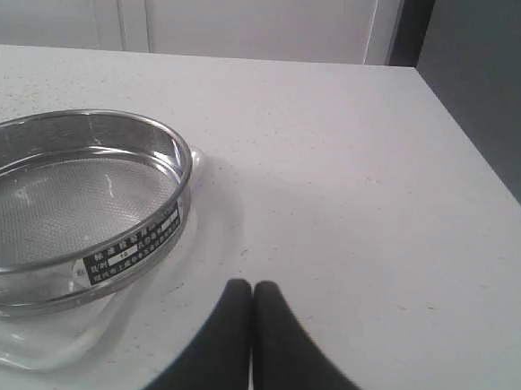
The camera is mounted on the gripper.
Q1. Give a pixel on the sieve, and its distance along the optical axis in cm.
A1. 65,203, 38.5 centimeters

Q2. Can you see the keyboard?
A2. No.

